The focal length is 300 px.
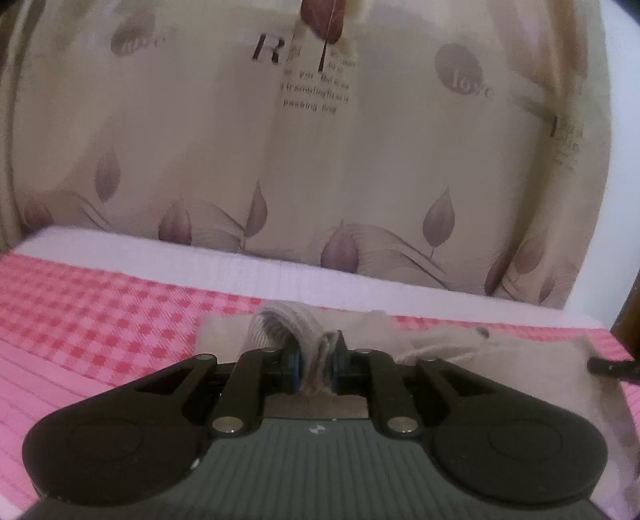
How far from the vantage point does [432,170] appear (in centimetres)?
37.9

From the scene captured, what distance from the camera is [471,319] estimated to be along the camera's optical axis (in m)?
0.38

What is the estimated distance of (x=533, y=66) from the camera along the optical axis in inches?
11.36

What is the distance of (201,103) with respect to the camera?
0.33 metres

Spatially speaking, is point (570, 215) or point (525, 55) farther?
point (570, 215)

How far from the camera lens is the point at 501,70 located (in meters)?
0.30

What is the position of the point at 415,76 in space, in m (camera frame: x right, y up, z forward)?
(0.130, 0.249, 0.318)

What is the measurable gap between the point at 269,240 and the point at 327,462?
0.37 m

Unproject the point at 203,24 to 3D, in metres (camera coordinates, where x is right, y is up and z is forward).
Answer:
(-0.148, 0.319, 0.275)

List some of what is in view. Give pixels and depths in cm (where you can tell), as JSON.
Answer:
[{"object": "pink checked bedcover", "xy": [100, 312], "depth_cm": 24.8}, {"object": "small beige knit sweater", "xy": [500, 360]}]

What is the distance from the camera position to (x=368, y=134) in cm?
35.6

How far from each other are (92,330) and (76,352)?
0.110ft

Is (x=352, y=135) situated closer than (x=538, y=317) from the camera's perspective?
Yes

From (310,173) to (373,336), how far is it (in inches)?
8.38

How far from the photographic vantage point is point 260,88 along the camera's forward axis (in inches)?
12.84

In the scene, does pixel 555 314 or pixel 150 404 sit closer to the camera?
pixel 150 404

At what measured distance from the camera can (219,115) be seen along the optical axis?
0.34 metres

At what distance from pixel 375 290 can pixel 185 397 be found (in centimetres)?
35.5
